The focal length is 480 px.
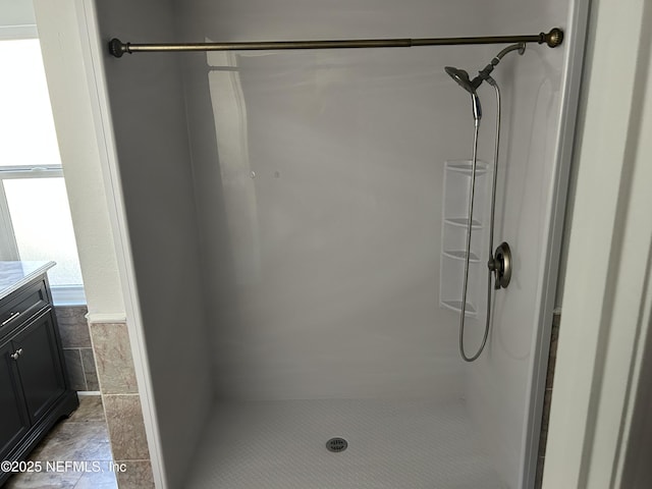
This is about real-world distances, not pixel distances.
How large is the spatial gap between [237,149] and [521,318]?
4.79 feet

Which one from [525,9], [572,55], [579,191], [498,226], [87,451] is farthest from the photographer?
[87,451]

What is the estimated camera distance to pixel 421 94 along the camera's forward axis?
223cm

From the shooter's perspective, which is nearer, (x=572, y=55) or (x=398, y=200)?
(x=572, y=55)

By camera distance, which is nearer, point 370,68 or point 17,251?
point 370,68

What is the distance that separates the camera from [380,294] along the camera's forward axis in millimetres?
2523

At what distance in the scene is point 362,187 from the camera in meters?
2.36

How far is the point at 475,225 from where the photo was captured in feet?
7.43

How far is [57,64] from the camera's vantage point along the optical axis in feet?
4.79

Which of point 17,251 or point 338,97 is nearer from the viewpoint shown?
point 338,97

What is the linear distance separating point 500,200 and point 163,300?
56.3 inches

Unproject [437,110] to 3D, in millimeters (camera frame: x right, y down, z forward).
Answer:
(519, -623, 2248)

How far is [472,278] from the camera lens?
238 cm

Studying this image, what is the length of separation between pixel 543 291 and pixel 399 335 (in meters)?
1.11

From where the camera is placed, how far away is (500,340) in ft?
6.71

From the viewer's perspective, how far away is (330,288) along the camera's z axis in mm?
2523

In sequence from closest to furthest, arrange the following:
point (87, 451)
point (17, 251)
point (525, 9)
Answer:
point (525, 9), point (87, 451), point (17, 251)

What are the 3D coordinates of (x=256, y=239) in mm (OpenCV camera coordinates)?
(-354, -23, 2451)

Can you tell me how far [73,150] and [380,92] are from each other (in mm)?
1329

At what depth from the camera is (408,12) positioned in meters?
2.13

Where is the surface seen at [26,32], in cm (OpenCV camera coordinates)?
(-162, -115, 262)

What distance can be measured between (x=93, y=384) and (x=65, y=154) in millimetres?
1900

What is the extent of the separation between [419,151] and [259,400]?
161 centimetres
